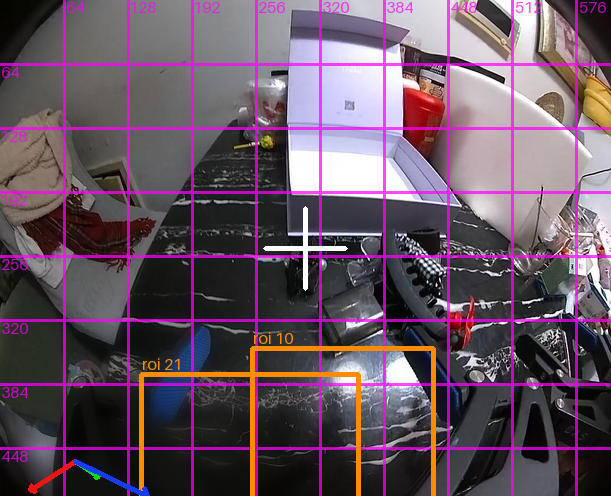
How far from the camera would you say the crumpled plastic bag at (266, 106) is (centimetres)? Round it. Roughly 37 centimeters from the viewpoint.
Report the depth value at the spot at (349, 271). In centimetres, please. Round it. It's 25 centimeters away.
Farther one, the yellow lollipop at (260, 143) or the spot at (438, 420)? The yellow lollipop at (260, 143) is the farther one.
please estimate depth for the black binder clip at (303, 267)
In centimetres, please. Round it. 22 centimeters or so.
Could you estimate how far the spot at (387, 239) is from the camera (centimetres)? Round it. Close to 22 centimeters.
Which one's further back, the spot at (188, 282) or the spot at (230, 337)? The spot at (188, 282) is the more distant one.
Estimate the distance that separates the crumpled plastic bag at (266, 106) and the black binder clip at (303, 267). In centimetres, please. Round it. Estimated: 33 centimeters.
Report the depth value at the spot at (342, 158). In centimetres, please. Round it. Estimated at 40 centimeters.
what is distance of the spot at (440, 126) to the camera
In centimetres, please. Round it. Depth: 38 centimeters.
